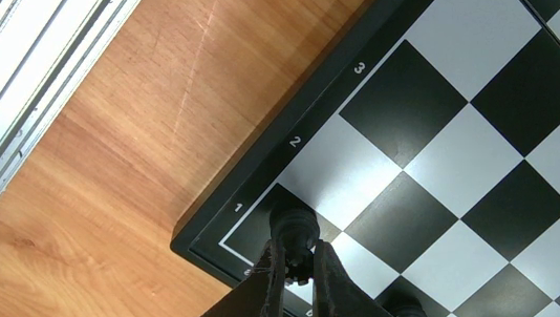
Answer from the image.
How far does the camera sit from point (x=144, y=15)? A rough figure will do.
It's 6 in away.
Give the depth of point (x=517, y=261) relative to the camera. A rough figure will do.
I'd say 7 in.
Along the viewing direction, how far away is point (x=243, y=127)? A rough figure will do.
Roughly 7 in.
Point (x=517, y=261) and point (x=243, y=127): distance? A rough figure will do.
~5 in
Find the depth of point (x=296, y=41). A rough figure will do.
Roughly 6 in.
distance from camera to point (x=107, y=27)? A rough figure will do.
The camera is 7 in from point (x=107, y=27).
What is the Euclidean distance between point (x=107, y=27) and point (x=281, y=39)? A rough figure will do.
~3 in
Using depth, how far is point (x=296, y=41) from point (x=144, y=15)? A rough figure will do.
They're about 2 in apart.
